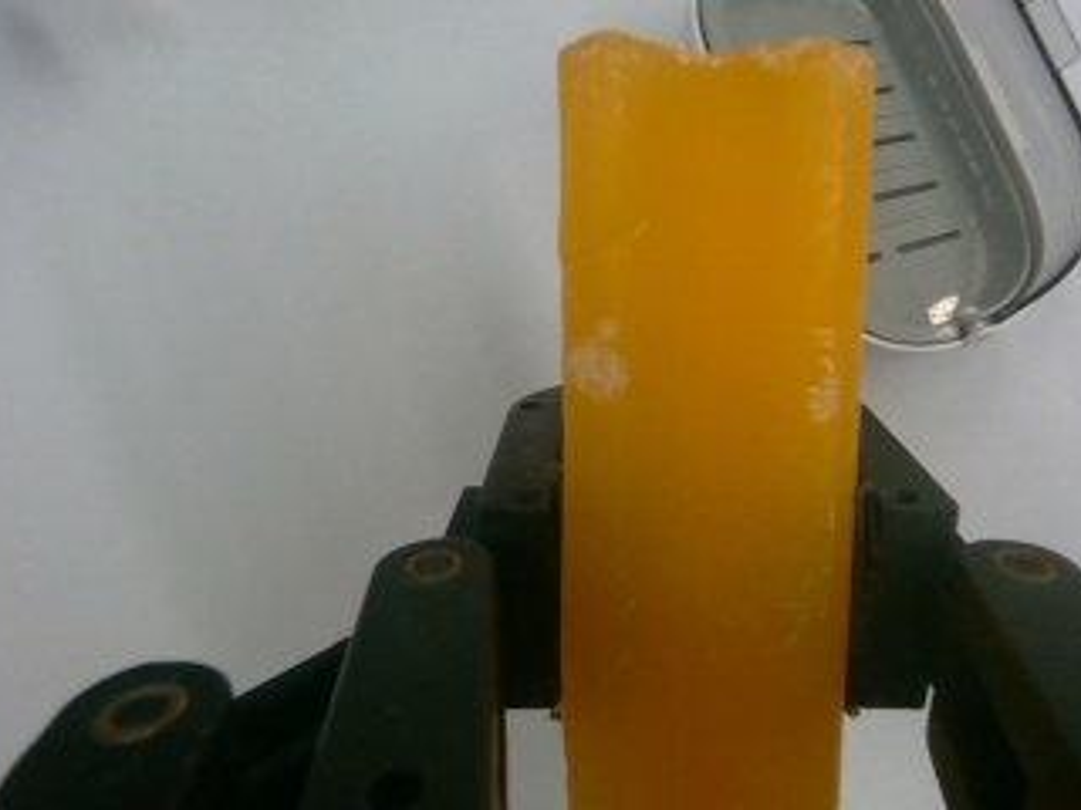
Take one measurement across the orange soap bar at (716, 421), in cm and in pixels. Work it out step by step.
Real span ≈ 3.0 cm
Edge pixels: (565, 421), (856, 421)
Span in the image = 856 - 565 = 291 px
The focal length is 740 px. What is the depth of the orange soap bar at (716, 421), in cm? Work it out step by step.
Depth = focal length × real span / span in the image = 740 × 3.0 / 291 = 7.6 cm
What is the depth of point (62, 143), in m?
0.233
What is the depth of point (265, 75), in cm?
23.9
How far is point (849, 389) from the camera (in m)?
0.075
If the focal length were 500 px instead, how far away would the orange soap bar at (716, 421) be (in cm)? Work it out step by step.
Depth = focal length × real span / span in the image = 500 × 3.0 / 291 = 5.2 cm
